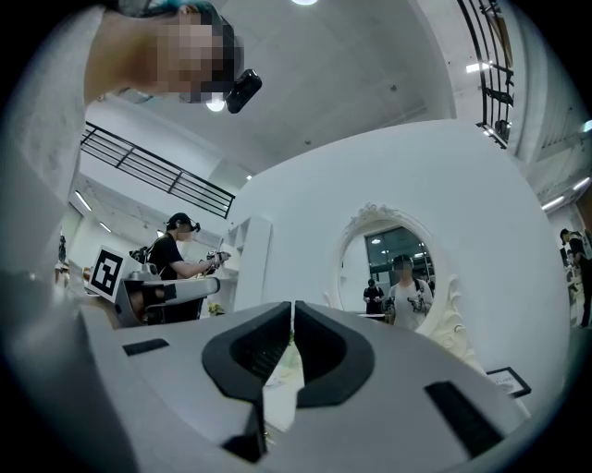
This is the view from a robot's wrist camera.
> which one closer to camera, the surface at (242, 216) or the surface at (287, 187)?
The surface at (287, 187).
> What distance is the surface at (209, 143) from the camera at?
3.57 m.
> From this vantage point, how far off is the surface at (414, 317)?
0.42 m.
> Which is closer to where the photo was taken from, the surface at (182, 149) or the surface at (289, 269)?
The surface at (289, 269).
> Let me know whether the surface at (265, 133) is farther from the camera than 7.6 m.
Nope.
